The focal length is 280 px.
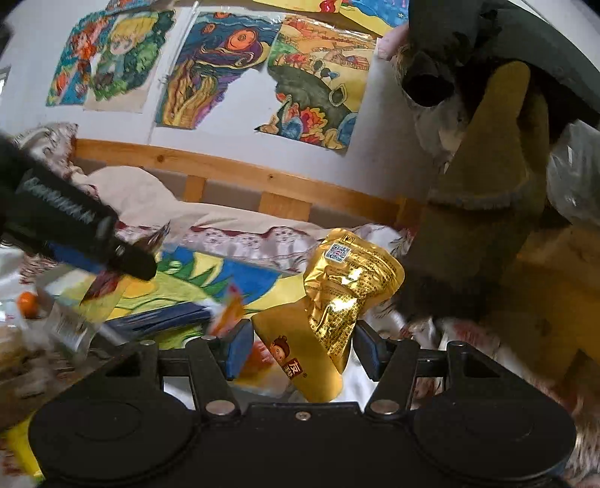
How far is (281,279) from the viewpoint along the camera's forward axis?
41.7 cm

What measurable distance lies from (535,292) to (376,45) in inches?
27.48

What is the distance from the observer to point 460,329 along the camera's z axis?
0.809ft

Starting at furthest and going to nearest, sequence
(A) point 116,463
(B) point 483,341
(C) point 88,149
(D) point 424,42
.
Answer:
(C) point 88,149 > (D) point 424,42 > (B) point 483,341 > (A) point 116,463

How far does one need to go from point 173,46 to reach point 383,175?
69.7 cm

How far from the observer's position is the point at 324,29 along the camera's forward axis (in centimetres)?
56.1

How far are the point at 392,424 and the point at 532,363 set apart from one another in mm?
301

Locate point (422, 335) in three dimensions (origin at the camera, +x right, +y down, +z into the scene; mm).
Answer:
(128, 81, 273)

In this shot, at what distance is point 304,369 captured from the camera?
11.8 centimetres

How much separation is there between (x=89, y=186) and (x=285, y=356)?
610 millimetres

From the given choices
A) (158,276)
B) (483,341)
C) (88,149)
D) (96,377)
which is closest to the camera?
(96,377)

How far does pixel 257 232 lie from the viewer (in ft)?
1.790

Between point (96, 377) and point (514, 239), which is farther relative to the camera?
point (514, 239)

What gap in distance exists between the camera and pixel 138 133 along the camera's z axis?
62.3 cm

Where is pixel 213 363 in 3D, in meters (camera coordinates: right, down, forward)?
(-0.027, 0.031, 0.076)

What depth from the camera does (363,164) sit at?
2.205ft

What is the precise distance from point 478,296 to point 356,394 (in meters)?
0.178

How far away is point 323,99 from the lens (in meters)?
0.624

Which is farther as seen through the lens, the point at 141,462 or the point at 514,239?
the point at 514,239

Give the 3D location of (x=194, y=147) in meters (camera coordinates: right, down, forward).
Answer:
(-0.282, -0.289, 0.647)

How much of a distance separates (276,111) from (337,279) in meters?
0.618

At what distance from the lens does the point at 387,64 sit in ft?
1.937
